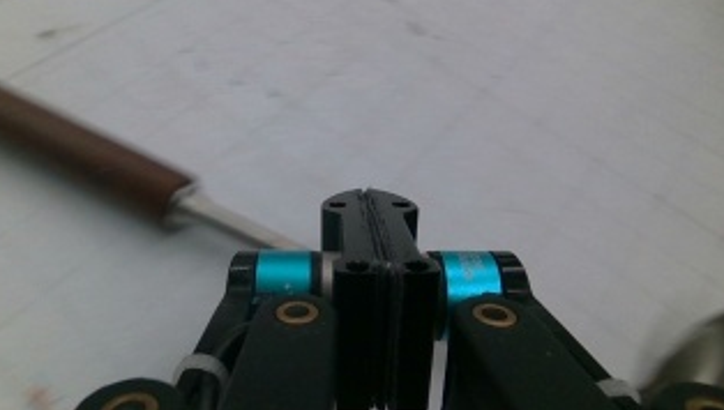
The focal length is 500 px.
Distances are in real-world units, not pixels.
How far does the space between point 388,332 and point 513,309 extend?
18 millimetres

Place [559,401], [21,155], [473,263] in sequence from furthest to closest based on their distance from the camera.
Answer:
[21,155] > [473,263] > [559,401]

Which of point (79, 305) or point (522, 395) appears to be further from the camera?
point (79, 305)

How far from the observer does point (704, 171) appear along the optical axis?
0.649 ft

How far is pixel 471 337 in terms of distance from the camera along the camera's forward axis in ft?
0.219

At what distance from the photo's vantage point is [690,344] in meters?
0.155

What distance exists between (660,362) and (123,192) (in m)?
0.162

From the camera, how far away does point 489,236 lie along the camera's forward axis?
0.539ft

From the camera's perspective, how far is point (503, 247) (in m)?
0.163

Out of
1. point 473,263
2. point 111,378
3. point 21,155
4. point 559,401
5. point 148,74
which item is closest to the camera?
point 559,401

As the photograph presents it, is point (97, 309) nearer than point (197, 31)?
Yes

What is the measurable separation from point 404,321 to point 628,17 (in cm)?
23.7

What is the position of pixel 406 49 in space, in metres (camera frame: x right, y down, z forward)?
(0.018, -0.064, 0.210)

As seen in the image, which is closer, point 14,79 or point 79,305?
point 79,305

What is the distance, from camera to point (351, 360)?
7.7cm

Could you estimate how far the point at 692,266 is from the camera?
0.172 metres

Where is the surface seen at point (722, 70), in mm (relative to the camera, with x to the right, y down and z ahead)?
(159, -60, 237)

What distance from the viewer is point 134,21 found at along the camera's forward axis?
0.193 metres

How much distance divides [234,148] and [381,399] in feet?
0.358

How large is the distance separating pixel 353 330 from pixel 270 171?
0.097 metres

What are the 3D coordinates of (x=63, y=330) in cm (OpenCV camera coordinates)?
(-7.8, 3.3, 12.4)

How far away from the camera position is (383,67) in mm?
201

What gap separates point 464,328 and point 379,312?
13 mm
